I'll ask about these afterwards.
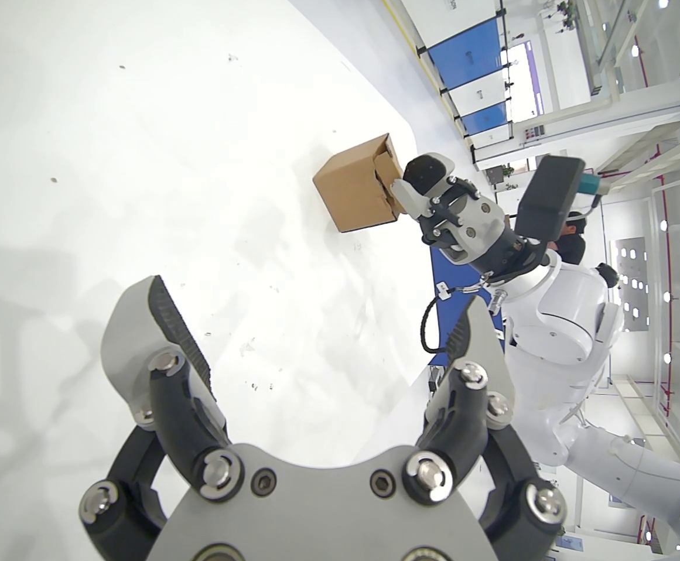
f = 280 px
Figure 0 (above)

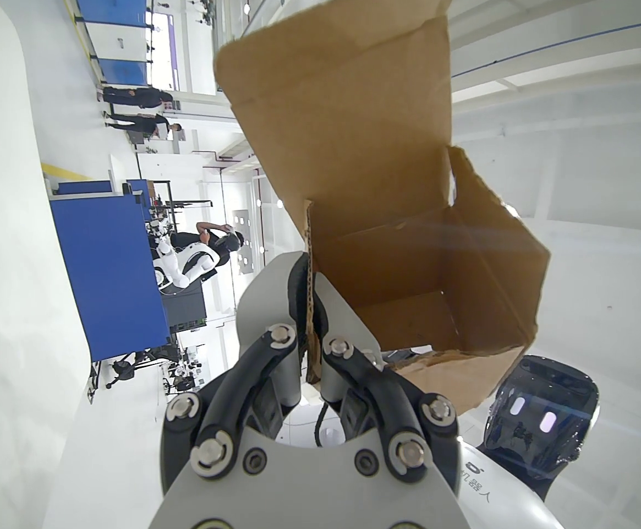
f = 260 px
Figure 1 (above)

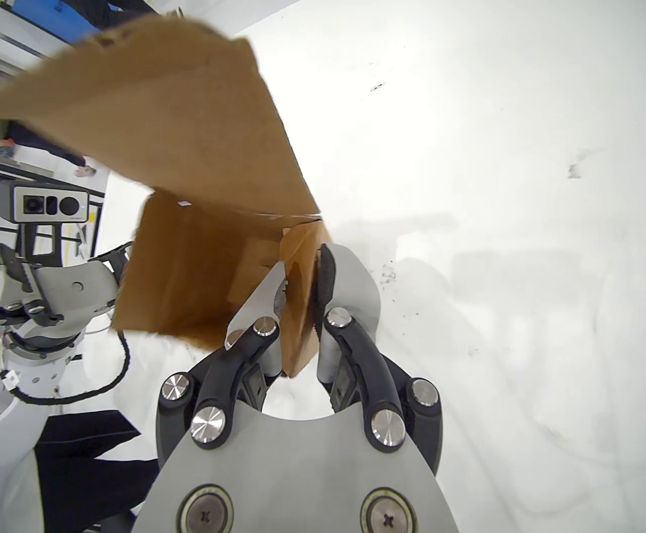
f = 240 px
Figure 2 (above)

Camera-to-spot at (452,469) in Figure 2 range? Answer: 0.152 meters
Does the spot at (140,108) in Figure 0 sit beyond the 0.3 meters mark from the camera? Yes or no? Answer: no
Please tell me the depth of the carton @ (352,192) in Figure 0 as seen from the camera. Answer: 0.338 meters
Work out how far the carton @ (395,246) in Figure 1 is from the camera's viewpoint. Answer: 0.162 meters
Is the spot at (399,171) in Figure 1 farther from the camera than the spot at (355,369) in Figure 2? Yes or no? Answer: yes
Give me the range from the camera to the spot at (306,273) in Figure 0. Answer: 0.313 meters
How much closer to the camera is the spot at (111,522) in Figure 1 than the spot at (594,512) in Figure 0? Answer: 2.585 meters
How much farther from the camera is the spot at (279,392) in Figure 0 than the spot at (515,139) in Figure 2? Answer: 0.112 meters
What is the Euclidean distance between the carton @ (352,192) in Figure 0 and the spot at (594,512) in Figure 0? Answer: 7.242 meters
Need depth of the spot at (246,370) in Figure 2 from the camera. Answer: 0.075 meters
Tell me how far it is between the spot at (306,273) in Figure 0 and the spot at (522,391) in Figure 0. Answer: 0.300 meters
